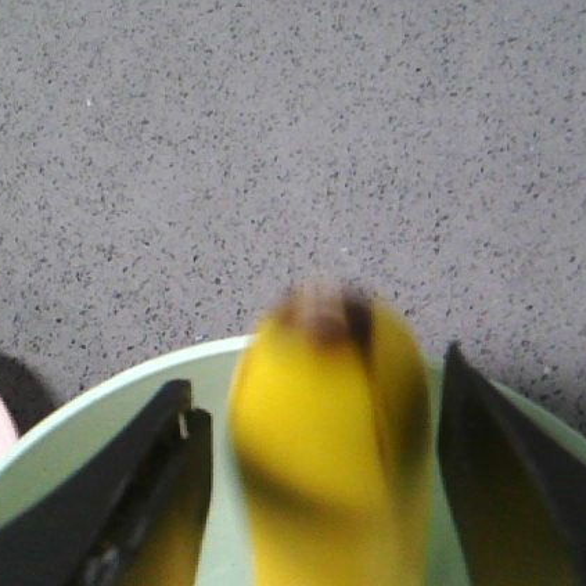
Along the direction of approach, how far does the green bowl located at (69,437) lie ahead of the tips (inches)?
1.7 inches

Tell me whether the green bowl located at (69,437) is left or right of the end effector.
Left

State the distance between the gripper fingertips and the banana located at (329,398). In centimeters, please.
1.6 centimeters

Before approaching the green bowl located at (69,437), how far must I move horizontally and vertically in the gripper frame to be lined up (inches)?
Left by 2.5 inches and down by 1.4 inches

